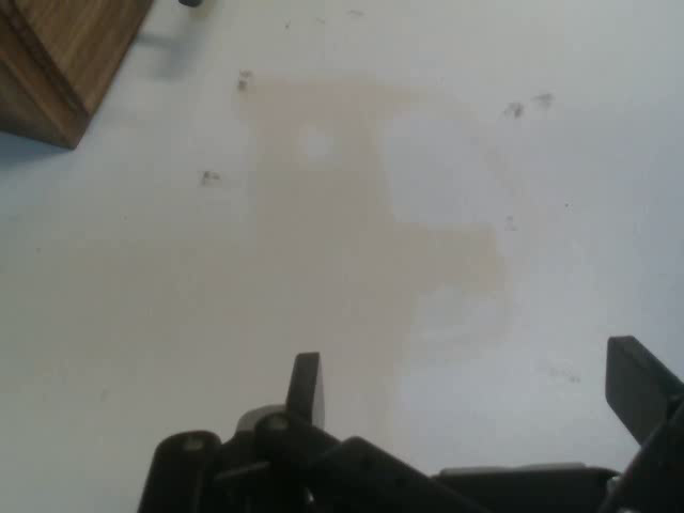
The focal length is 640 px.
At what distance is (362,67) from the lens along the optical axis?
16.79 inches

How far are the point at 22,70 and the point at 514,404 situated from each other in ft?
1.02

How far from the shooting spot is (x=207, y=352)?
1.166 feet

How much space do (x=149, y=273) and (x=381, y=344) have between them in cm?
13.9

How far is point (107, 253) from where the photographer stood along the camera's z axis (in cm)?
37.6

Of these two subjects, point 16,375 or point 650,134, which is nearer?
point 16,375

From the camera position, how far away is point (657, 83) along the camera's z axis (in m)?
0.42

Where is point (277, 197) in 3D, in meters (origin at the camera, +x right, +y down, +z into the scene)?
(-0.039, -0.035, 0.390)

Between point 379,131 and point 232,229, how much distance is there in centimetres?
11.1

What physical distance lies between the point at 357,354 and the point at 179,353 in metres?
0.10

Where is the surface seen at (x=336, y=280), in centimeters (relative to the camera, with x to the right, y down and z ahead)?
(-0.4, 1.4, 37.0)

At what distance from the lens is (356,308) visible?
0.36m

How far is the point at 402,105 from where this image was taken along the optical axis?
16.32 inches

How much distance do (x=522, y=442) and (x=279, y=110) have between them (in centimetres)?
24.4

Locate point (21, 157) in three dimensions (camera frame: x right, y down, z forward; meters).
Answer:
(-0.195, -0.060, 0.398)

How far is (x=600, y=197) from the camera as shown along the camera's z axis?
39.1cm

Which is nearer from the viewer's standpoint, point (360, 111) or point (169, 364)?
point (169, 364)

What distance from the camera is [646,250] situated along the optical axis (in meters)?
0.38

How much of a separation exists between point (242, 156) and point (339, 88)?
79 mm

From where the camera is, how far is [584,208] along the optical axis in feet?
1.27

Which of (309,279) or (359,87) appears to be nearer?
(309,279)
